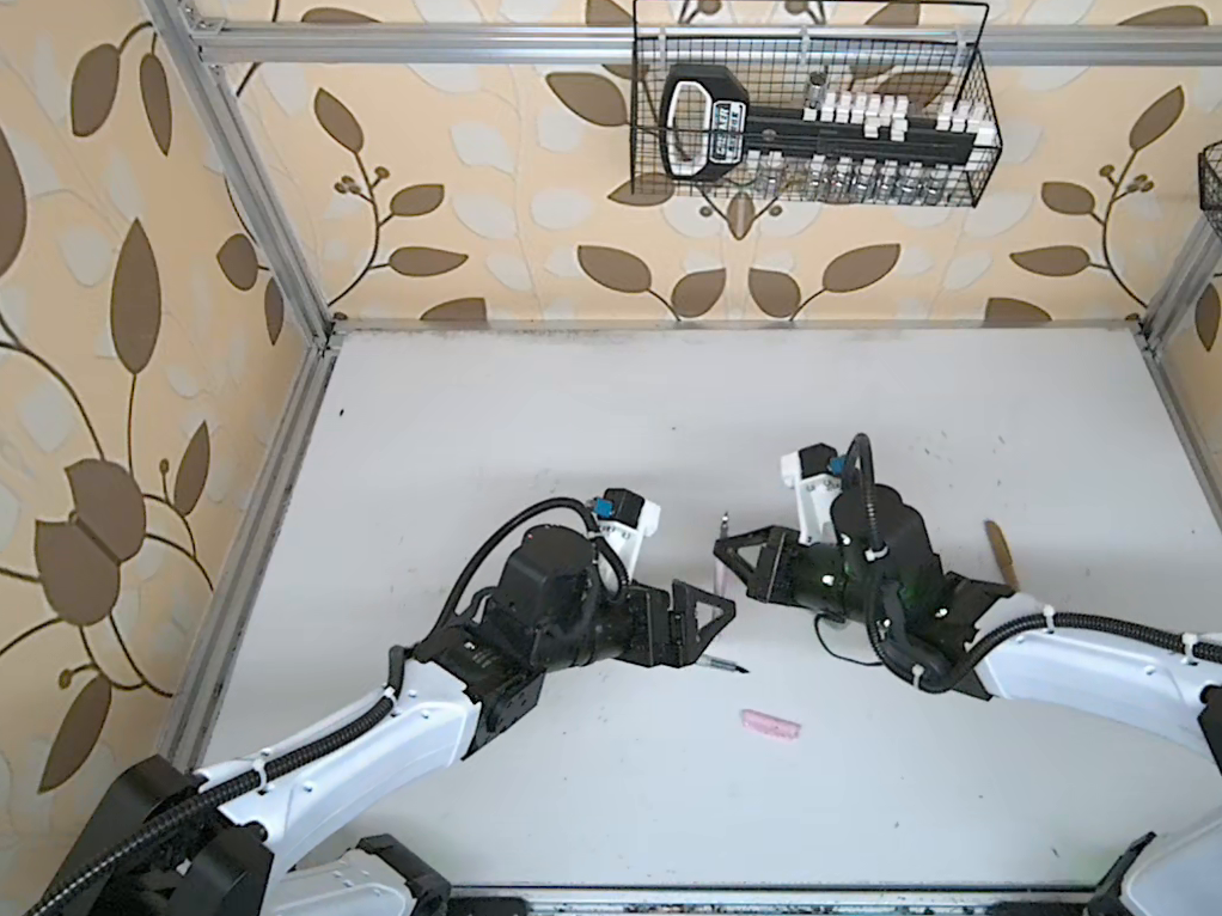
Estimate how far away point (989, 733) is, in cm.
86.5
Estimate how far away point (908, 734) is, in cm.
86.4
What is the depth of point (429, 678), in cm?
60.0
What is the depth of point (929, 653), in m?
0.649
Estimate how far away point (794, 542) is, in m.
0.761
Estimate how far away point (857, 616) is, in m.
0.711
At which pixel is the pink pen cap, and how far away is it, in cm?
(761, 720), 87.6 cm
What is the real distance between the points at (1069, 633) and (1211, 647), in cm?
9.0
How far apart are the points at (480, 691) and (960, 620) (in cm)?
35.4
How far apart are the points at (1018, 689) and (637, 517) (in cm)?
32.8
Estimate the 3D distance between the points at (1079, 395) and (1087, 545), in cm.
22.8
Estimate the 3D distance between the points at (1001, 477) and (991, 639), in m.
0.500
